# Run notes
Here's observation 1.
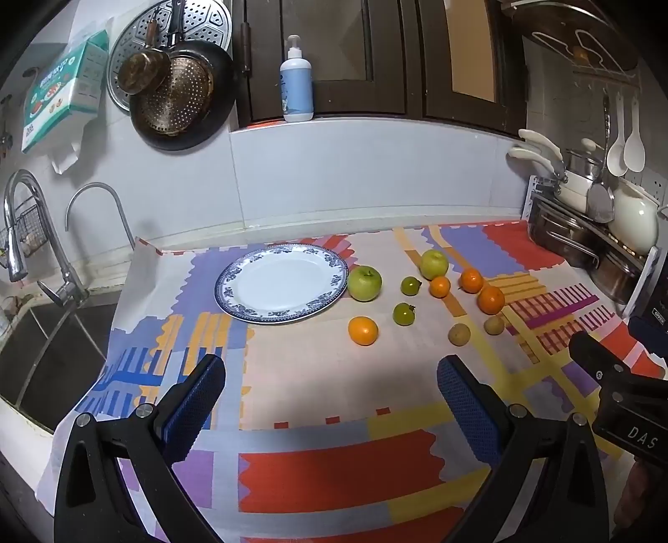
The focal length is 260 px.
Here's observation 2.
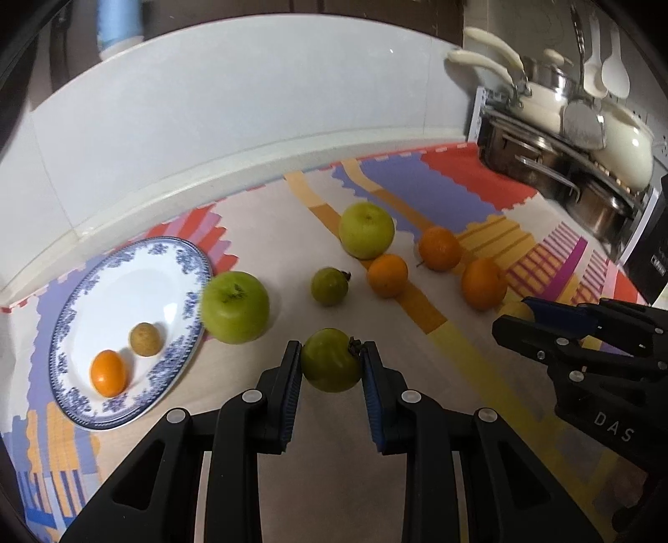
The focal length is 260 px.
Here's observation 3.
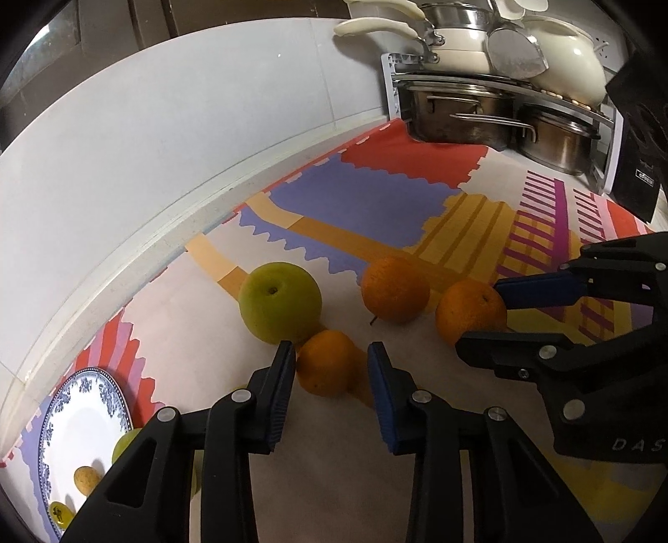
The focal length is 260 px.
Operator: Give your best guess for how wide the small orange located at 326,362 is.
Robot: 0.031m
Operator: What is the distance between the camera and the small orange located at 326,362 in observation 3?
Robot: 0.116m
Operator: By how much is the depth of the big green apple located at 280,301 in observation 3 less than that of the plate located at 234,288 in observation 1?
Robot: 0.266m
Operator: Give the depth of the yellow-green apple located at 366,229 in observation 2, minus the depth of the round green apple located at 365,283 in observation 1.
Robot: -0.140m
